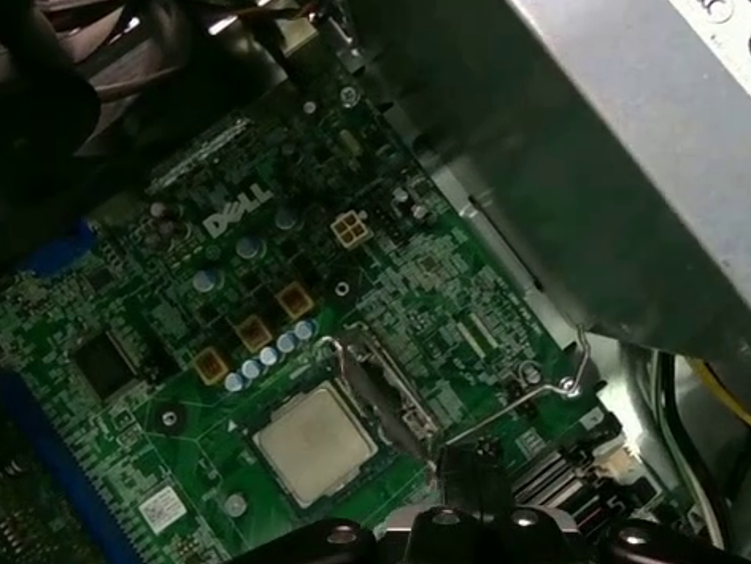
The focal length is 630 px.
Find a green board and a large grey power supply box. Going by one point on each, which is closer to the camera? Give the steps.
Green board: at (231, 229), depth ≈ 22.8 cm
Large grey power supply box: at (667, 37), depth ≈ 9.0 cm
Compare the depths: 9.0 < 22.8
Closer: large grey power supply box
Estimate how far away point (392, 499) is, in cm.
21.7
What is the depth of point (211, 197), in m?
0.230
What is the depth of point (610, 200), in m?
0.108
